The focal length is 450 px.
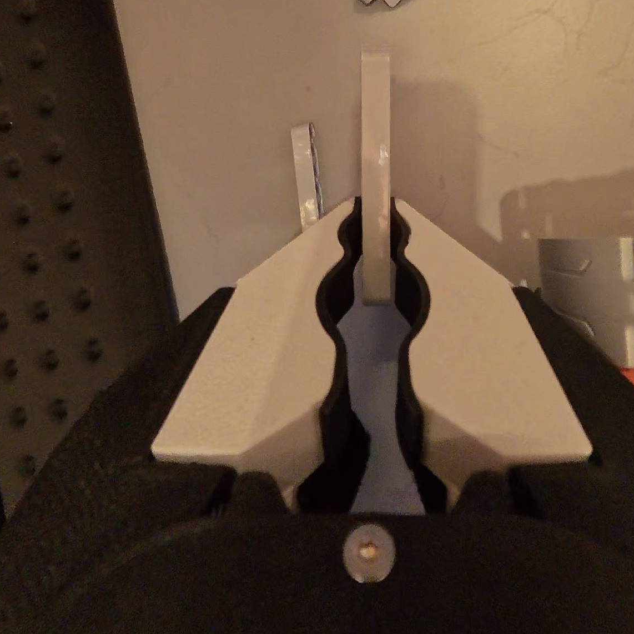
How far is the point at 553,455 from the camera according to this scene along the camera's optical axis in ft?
0.209

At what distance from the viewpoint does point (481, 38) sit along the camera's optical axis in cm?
15.0

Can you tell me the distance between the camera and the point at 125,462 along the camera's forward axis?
0.230 ft

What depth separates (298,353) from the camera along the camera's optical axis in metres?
0.082

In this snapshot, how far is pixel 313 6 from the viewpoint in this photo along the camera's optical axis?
17.2 centimetres

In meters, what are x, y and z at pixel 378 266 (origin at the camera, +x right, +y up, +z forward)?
(0.019, 0.015, 0.124)

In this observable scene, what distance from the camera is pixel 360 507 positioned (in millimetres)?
197

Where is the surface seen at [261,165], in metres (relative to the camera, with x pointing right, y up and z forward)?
(-0.022, 0.067, 0.191)

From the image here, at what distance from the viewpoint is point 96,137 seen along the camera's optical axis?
0.650 feet

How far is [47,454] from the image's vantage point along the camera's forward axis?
0.732 ft

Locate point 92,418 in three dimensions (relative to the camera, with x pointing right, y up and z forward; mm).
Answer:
(-33, -14, 76)

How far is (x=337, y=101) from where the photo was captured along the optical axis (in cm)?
17.4
